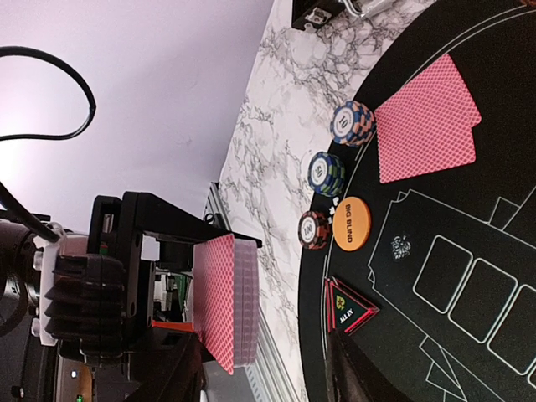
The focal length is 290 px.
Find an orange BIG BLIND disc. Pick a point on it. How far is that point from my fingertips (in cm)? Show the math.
Where the fingertips would meet: pixel (264, 345), depth ≈ 9.4 cm
Orange BIG BLIND disc: pixel (353, 222), depth ≈ 24.9 cm
Forward = object depth - fingertip depth = 24.9 - 9.4 = 15.5 cm
Right of the fingertips ≈ 8.1 cm
Down from the fingertips ≈ -3.1 cm
Distance = sqrt(forward^2 + right^2 + down^2) = sqrt(15.5^2 + 8.1^2 + (-3.1)^2) = 17.8 cm
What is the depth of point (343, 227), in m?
0.259
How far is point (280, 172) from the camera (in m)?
0.399
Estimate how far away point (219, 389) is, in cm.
56.0
